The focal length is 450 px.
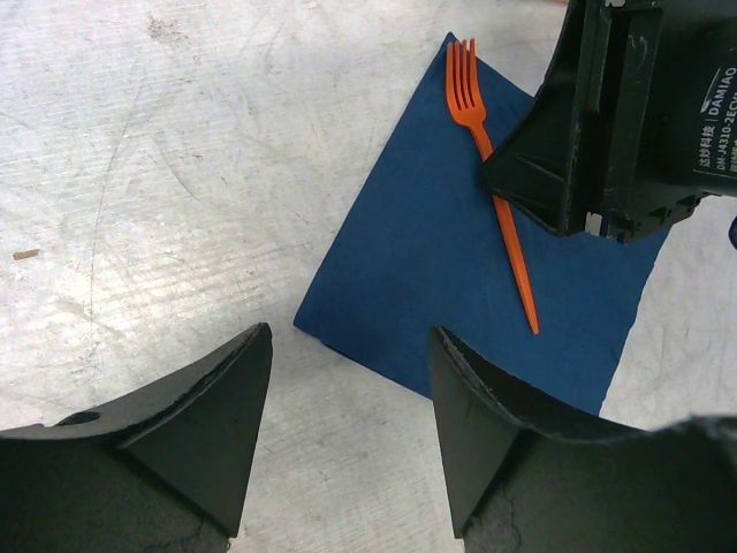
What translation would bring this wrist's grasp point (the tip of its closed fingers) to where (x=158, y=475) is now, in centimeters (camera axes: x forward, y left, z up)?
(-8.0, 2.7, -1.3)

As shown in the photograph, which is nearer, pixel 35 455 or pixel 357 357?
pixel 35 455

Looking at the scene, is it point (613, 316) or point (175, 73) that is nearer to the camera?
point (175, 73)

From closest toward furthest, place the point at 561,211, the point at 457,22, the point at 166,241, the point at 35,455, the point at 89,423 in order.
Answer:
the point at 35,455 < the point at 89,423 < the point at 561,211 < the point at 166,241 < the point at 457,22

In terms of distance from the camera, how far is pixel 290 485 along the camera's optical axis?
0.772 ft

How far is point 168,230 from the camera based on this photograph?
8.91 inches

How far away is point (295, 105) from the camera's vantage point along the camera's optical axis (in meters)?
0.248

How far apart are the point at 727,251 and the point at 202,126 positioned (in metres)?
0.369

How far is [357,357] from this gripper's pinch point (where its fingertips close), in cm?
10.1

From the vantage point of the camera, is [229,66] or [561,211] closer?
[561,211]

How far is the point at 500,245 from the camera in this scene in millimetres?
276

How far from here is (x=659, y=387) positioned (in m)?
0.305

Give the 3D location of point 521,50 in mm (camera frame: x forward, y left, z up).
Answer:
(290, -100, 150)

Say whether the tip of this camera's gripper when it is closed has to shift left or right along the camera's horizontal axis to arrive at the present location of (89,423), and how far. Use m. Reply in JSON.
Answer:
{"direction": "left", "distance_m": 0.038}

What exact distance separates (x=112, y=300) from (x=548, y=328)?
245mm

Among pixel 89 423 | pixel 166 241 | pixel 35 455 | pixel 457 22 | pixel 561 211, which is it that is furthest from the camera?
pixel 457 22

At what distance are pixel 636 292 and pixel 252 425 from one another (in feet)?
0.913

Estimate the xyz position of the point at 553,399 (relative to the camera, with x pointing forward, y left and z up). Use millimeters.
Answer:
(86, -36, -22)

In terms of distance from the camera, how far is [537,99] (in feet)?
0.643

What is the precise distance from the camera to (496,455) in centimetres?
7.2

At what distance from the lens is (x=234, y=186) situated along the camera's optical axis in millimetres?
237

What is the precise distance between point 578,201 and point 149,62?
0.218 metres

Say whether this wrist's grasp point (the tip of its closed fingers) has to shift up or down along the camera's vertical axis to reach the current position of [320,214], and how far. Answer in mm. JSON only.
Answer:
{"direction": "up", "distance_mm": 54}

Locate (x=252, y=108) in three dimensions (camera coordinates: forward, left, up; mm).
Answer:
(241, 61, 92)

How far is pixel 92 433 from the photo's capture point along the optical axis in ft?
0.203

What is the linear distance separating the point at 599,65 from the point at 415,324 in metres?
0.151

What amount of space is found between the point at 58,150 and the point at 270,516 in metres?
0.209
